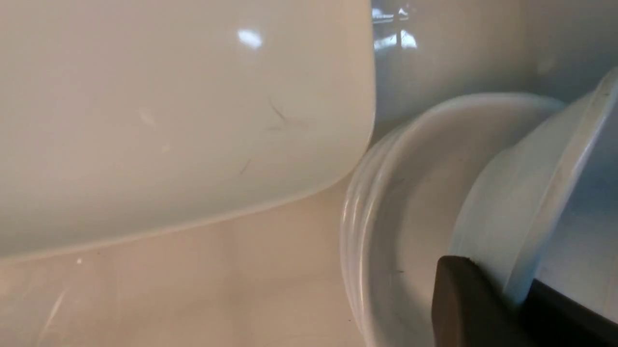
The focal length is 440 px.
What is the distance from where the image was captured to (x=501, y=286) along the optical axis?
9.9cm

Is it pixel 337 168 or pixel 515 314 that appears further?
pixel 337 168

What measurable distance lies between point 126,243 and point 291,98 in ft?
0.296

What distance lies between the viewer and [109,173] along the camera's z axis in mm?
168

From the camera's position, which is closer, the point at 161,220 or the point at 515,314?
the point at 515,314

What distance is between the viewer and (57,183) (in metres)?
0.163

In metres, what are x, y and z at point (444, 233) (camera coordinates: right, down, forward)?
(0.062, 0.025, 0.201)

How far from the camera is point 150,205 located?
0.570 feet

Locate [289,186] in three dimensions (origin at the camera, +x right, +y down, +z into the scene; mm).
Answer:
(-9, 3, 189)

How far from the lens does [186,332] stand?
0.189 meters

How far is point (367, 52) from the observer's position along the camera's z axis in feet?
0.609

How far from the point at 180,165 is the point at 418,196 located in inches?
4.06

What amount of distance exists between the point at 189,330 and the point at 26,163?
0.093 m

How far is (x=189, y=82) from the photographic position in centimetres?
17.5

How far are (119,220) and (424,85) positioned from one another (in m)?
0.150

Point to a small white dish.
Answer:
[531,192]

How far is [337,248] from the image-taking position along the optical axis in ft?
0.671

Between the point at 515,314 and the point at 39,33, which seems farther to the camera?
the point at 39,33
